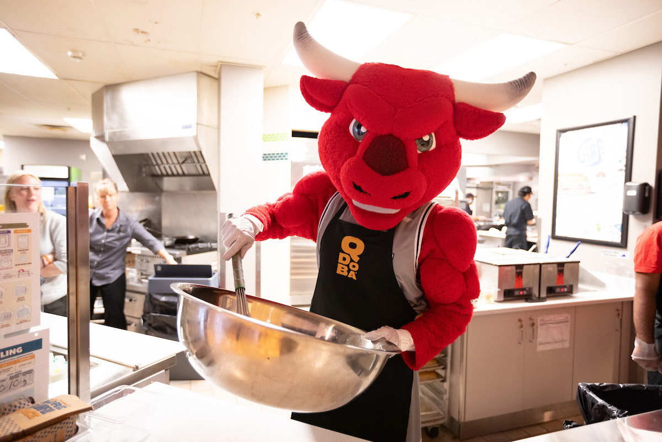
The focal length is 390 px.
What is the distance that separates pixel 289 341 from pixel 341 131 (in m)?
0.63

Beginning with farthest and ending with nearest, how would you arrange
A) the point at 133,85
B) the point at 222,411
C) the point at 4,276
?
the point at 133,85, the point at 222,411, the point at 4,276

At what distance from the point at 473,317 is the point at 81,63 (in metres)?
4.08

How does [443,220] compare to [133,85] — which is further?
[133,85]

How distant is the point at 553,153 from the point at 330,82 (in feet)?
11.9

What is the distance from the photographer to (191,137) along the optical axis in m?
3.94

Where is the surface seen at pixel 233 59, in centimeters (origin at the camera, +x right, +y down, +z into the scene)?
(-90, -149, 358)

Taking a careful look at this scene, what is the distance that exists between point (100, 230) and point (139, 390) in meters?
2.74

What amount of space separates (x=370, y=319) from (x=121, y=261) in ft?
10.1

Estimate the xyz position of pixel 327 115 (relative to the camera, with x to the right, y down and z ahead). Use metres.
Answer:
(-0.03, -1.20, 4.43)

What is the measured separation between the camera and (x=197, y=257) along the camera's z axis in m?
4.20

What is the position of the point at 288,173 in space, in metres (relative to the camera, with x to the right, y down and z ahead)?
(-0.49, -0.55, 4.46)

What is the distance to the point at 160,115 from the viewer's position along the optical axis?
409 cm

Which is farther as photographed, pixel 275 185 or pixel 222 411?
pixel 275 185

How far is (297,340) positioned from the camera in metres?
0.64

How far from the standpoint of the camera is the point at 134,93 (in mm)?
4254

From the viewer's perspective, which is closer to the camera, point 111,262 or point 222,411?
point 222,411

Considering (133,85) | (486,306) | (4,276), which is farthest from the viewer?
(133,85)

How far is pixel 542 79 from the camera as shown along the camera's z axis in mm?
4008

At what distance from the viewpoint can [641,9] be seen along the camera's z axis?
2547 millimetres

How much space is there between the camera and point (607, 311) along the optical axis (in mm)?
2779

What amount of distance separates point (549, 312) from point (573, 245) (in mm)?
1419

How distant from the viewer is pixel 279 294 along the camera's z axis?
4.54 m
